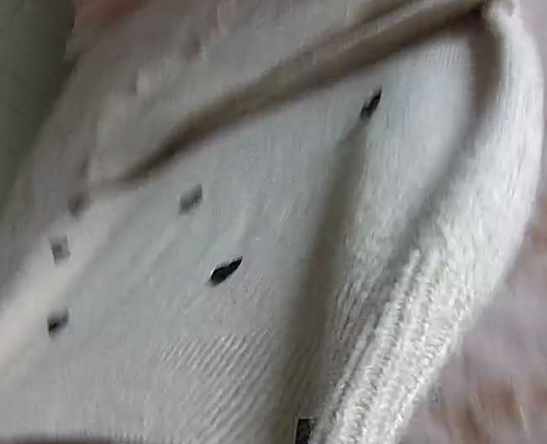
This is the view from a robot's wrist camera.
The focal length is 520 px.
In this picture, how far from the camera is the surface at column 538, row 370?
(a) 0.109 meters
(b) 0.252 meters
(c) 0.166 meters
c
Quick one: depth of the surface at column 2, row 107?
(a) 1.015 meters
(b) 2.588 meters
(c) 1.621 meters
c
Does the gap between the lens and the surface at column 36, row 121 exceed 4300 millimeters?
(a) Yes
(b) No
b
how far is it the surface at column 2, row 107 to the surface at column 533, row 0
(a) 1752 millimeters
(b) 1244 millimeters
a
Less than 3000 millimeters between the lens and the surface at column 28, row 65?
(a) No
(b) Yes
b
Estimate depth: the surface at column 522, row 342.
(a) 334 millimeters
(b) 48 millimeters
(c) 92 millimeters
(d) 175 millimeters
d
